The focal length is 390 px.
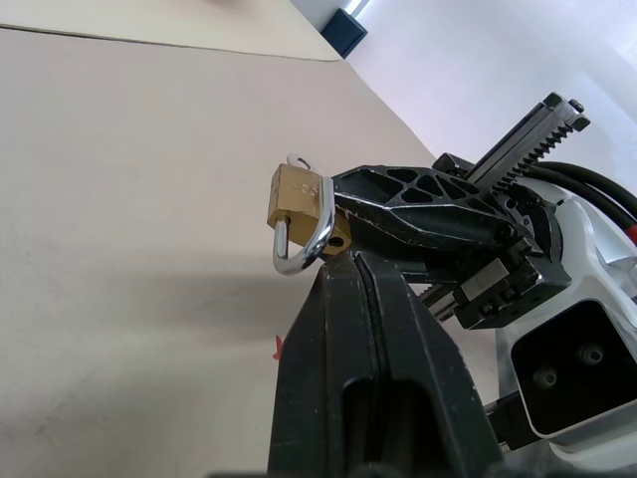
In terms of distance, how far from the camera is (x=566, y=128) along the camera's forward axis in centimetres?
12.3

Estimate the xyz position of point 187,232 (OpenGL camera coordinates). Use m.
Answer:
(-0.064, 0.004, -0.192)

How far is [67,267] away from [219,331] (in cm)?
6.3

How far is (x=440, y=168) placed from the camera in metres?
0.146

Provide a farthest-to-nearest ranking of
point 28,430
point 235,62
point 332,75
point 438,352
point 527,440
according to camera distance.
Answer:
1. point 332,75
2. point 235,62
3. point 527,440
4. point 28,430
5. point 438,352

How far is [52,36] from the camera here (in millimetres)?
214

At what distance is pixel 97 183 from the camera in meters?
0.172

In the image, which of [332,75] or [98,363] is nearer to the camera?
[98,363]

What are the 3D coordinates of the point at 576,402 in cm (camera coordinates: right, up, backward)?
(7.8, -5.0, -11.8)

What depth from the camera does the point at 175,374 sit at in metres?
0.144

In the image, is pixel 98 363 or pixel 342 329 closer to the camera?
pixel 342 329

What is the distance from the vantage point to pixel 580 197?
0.465 feet

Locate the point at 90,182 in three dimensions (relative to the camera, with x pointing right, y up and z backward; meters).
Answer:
(-0.100, 0.025, -0.170)

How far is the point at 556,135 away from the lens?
12.6cm

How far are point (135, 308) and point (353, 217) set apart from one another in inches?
3.80

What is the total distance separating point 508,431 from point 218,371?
11.2cm

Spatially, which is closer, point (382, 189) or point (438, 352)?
point (438, 352)

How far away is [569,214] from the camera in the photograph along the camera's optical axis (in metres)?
0.137

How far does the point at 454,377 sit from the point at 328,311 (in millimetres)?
23

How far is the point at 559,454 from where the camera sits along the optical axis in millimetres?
127

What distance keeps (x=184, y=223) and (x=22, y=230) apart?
2.72 inches

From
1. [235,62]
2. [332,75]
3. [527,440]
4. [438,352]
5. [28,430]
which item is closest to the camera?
[438,352]

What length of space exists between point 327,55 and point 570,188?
0.516 metres
